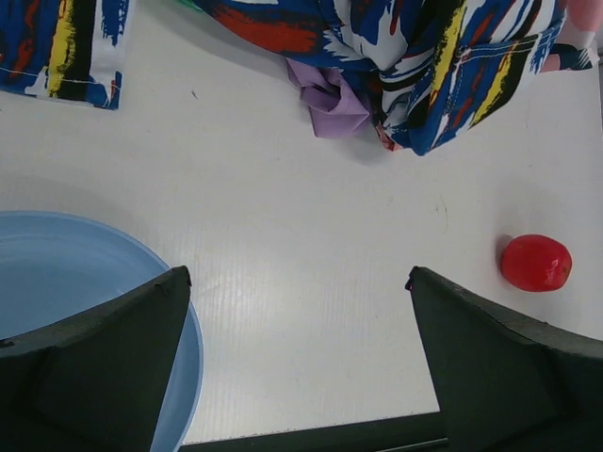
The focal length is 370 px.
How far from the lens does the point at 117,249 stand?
0.24 m

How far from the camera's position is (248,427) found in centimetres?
29.8

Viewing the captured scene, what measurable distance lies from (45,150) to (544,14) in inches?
13.77

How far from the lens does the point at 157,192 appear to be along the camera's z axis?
0.28 metres

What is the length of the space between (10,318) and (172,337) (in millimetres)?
161

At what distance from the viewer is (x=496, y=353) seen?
8.4cm

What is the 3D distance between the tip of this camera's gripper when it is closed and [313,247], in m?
0.20

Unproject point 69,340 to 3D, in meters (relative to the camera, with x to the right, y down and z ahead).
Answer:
(-0.049, 0.023, 0.077)

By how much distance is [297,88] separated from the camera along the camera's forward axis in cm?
35.4

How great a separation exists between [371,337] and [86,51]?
342 mm

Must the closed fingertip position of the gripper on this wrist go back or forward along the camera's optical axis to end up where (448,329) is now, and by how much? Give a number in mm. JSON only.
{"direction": "back", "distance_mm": 39}

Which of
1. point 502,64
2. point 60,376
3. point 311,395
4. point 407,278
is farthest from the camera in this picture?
point 407,278

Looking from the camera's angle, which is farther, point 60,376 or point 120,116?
point 120,116

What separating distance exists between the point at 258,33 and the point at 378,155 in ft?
0.58

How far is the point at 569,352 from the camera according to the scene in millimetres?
64

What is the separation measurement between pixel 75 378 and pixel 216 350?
0.23m

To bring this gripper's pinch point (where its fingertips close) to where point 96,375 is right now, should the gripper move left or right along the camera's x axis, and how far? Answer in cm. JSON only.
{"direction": "left", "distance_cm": 4.5}

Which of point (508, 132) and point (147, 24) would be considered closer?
point (147, 24)

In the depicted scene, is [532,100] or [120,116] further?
[532,100]

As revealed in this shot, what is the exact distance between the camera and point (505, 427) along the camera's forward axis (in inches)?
3.16

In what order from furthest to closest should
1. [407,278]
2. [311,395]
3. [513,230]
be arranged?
[513,230] > [407,278] > [311,395]

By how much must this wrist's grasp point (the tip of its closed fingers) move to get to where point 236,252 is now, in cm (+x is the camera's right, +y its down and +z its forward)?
(-5.5, 0.0, 15.8)

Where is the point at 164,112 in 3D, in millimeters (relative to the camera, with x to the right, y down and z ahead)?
(-110, -94, 289)

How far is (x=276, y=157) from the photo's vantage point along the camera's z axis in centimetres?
33.6

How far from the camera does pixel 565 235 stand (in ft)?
1.96

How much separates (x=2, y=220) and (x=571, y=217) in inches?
29.12

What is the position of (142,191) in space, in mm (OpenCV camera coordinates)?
(-121, -30, 275)
